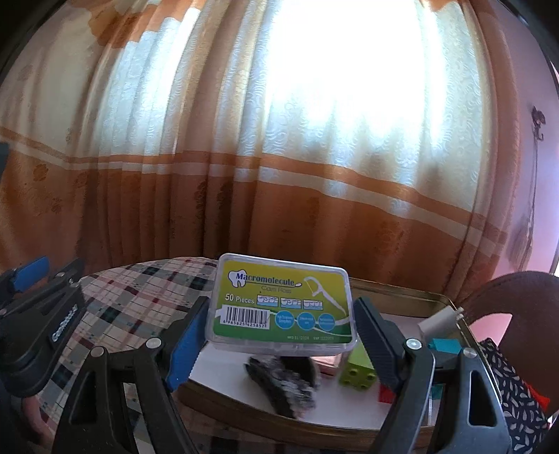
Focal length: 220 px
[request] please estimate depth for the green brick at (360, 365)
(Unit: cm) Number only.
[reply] 14.3
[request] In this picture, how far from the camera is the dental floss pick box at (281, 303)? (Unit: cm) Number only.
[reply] 10.2
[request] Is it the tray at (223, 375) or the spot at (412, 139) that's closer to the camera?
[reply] tray at (223, 375)
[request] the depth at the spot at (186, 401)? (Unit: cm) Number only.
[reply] 11.3
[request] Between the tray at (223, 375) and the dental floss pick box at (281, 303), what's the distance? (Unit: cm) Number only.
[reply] 11.6
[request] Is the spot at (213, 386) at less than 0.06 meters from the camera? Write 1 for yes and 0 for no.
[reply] 0
